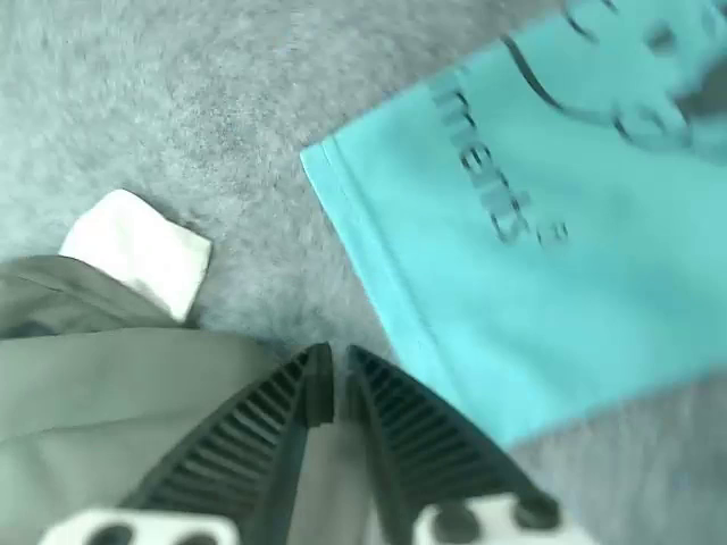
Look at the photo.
Estimate how far from the lens the white label seen at (x=138, y=251) is. Roughly is fine. Say it as you would aloud.
Answer: Two hundred thirty-three millimetres
depth of pixel (x=214, y=92)
Roughly is fine. Say it as you would aloud.
Answer: Two hundred twenty-nine millimetres
Taking 150 millimetres as the threshold, is the olive shirt seen at (x=103, y=363) beyond it from the camera? (yes/no)
Answer: Yes
Between pixel (x=715, y=438) and pixel (x=149, y=510), which is at greater depth?
Answer: Pixel (x=715, y=438)
distance the white label seen at (x=138, y=251) and the olive shirt seen at (x=103, y=363)
Roughly is fine. Say it as you would aloud.
Answer: Fifty-three millimetres
Please compute the straight-line distance between pixel (x=662, y=468) and pixel (x=80, y=320). Roughly is fine. Say it as you would aloud.
Answer: Two hundred forty-nine millimetres
Pixel (x=157, y=251) — depth? Roughly is fine. Say it as you would aloud.
Answer: Two hundred thirty-two millimetres
